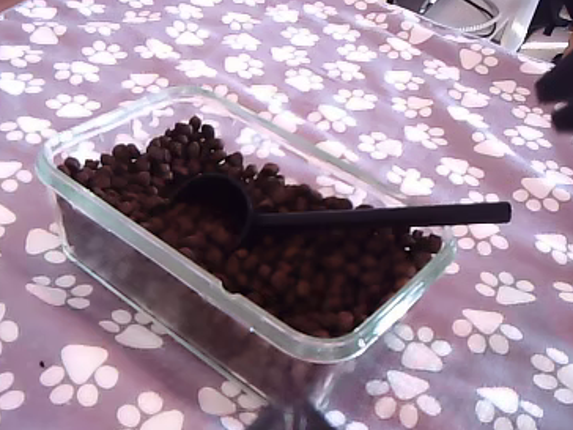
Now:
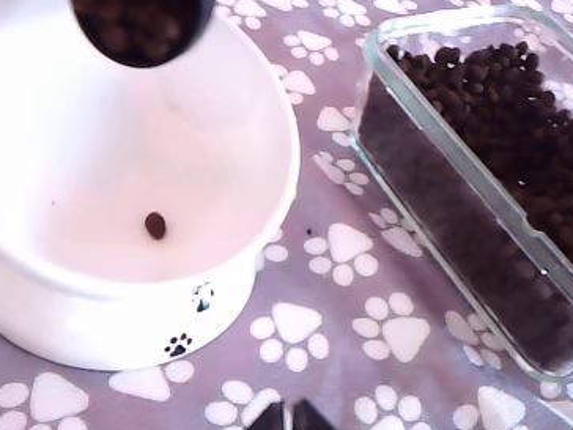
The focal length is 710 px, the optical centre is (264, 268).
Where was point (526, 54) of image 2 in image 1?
[201, 127]
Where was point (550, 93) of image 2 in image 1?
[236, 153]
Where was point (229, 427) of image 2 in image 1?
out of view
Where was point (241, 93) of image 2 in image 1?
out of view
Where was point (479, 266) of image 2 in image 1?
[211, 339]
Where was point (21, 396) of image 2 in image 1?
out of view
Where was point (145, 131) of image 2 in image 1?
out of view
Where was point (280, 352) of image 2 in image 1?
out of view
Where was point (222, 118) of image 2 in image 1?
out of view
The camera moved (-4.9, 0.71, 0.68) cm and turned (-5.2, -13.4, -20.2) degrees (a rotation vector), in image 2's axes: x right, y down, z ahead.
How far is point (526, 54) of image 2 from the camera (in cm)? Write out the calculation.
In image 1: (201, 127)
Lens distortion: small
With the camera's turn undone = (201, 127) rotated by (5.2, 13.4, 20.2) degrees = (432, 73)
Shift in x = 432 - 526 = -94 px
Pixels from centre = 432 - 264 = 168 px
Depth = (focal length * move right - pixels from centre * move ahead) / shift = (710 * (-4.9) - 168 * 0.68) / (-94) = (-3479 - 114.24) / (-94) = -3593.24 / (-94) = 38.2 cm
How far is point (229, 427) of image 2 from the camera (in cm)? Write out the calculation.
In image 1: out of view, so can't triangulate
Depth by eye ≈ 26.3 cm
